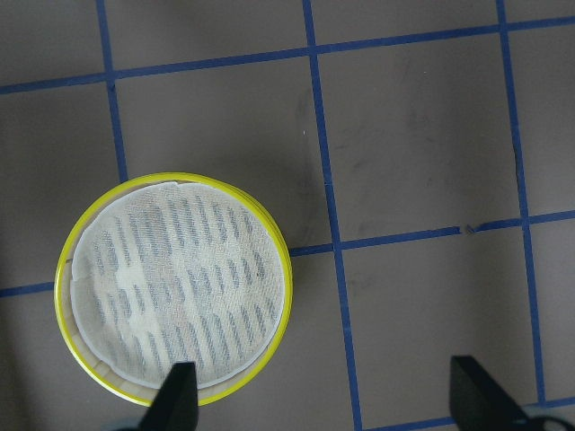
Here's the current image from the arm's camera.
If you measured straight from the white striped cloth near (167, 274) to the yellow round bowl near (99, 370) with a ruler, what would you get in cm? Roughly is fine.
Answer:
11 centimeters
